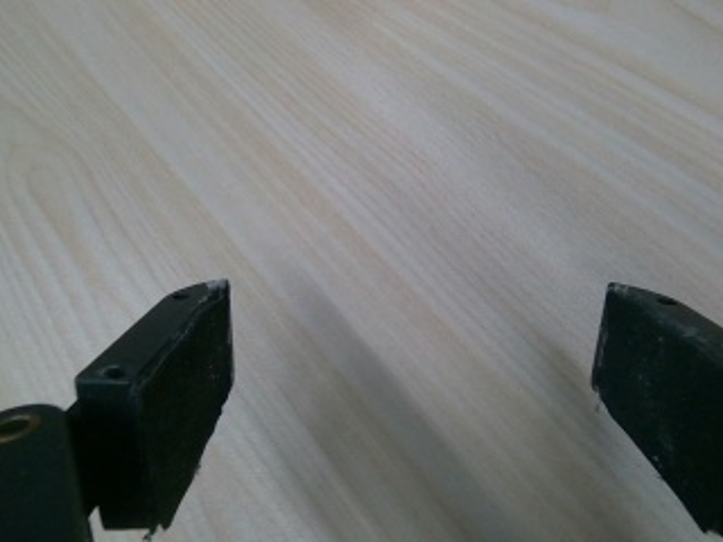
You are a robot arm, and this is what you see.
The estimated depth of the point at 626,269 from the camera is 5 inches.
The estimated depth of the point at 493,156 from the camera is 5 inches.
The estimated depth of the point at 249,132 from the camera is 6 inches.
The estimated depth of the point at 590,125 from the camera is 5 inches.
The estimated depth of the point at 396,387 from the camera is 5 inches.
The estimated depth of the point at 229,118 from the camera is 6 inches.
